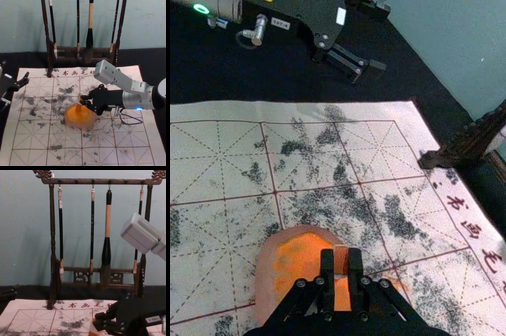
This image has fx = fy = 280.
- the block at <341, 261> to the dish at <265, 280> dist: 0.094 m.
- the surface at <391, 47> depth from viewpoint: 0.556 m.
- the block at <341, 261> compared to the dish at <265, 280>, nearer: The block.
